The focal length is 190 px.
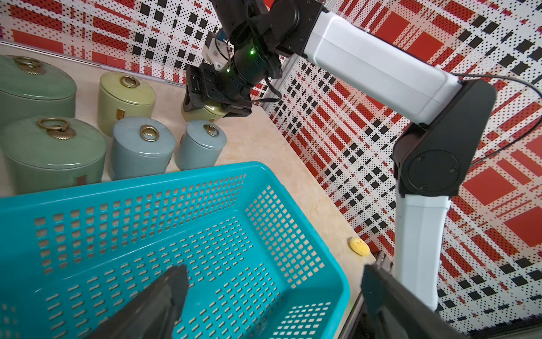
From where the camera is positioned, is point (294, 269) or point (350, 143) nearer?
point (294, 269)

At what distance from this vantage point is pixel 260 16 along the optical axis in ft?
0.867

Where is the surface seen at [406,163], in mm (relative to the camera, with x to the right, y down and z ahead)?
(167, -4, 238)

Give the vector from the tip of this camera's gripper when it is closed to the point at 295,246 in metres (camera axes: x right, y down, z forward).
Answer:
(0.040, 0.084, 0.251)

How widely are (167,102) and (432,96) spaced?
21.75 inches

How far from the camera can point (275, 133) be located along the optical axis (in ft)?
2.545

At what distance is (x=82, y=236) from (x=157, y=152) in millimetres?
127

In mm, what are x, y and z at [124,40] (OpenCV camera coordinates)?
(-382, -305, 486)

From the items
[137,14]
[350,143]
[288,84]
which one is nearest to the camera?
[137,14]

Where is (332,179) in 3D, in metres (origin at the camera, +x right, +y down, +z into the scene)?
(0.237, 0.046, 0.760)

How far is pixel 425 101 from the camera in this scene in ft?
0.745

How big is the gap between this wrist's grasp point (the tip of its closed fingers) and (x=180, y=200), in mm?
226

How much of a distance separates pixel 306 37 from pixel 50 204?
0.313 meters

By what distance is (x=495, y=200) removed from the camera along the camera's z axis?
48.6cm

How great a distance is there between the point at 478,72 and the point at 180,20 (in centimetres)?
79.7

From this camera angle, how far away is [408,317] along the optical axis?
0.218 ft

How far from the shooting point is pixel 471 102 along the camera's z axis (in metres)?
0.200

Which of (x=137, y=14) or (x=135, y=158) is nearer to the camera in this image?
(x=135, y=158)

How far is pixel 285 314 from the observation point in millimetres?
306

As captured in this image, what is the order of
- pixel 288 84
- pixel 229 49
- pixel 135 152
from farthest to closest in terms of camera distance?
pixel 288 84, pixel 229 49, pixel 135 152

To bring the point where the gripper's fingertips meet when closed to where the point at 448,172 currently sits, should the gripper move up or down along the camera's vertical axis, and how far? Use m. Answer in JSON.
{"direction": "up", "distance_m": 0.045}

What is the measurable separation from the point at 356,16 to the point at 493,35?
368 mm

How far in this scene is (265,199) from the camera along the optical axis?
0.378m

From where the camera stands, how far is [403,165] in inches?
9.48

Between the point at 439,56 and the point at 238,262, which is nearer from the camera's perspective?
the point at 238,262

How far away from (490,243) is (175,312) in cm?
74.8

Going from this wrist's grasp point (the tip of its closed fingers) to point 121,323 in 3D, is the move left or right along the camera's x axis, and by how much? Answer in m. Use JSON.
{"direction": "left", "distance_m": 0.047}
